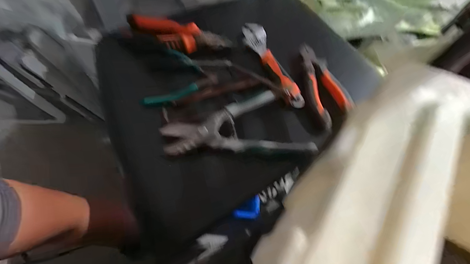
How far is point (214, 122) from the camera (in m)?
0.26
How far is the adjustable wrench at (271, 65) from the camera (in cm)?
33.5
